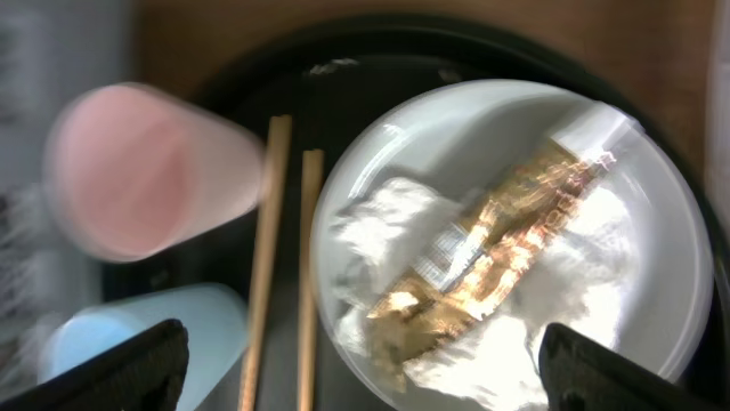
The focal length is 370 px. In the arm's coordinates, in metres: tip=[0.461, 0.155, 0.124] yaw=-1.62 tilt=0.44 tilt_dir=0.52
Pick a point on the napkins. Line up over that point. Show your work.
Napkins: at (376, 247)
Going straight down, the gripper lands at: (415, 254)
Offset right in the image: about -0.023 m
Offset up in the image: about 0.002 m
Image right, in the arm's axes = (cos(yaw), sin(yaw)) = (cos(-1.62), sin(-1.62)) = (-0.049, -0.999)
Image up, in the arm's axes = (-sin(yaw), cos(yaw)) = (0.999, -0.049)
Move = offset right * image right + offset up * image up = -0.023 * (-0.049, -0.999) + 0.002 * (0.999, -0.049) = (0.003, 0.023) m
Target = tip + move = (0.461, 0.155) + (0.003, 0.023) = (0.464, 0.178) m
Distance to move = sqrt(0.003^2 + 0.023^2) = 0.023 m
Lined up to begin with (within 0.02 m)? 0.023 >= 0.02, so no
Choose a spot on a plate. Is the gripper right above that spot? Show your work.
Plate: at (479, 126)
Going straight down, the gripper lands at: (415, 254)
Offset right in the image: about 0.034 m
Offset up in the image: about 0.071 m
Image right, in the arm's axes = (cos(yaw), sin(yaw)) = (cos(-1.62), sin(-1.62)) = (-0.049, -0.999)
Image up, in the arm's axes = (-sin(yaw), cos(yaw)) = (0.999, -0.049)
Move = offset right * image right + offset up * image up = 0.034 * (-0.049, -0.999) + 0.071 * (0.999, -0.049) = (0.069, -0.037) m
Target = tip + move = (0.461, 0.155) + (0.069, -0.037) = (0.530, 0.118) m
Distance to move = sqrt(0.069^2 + (-0.037)^2) = 0.078 m
Lined up (within 0.02 m)? 0.078 >= 0.02, so no
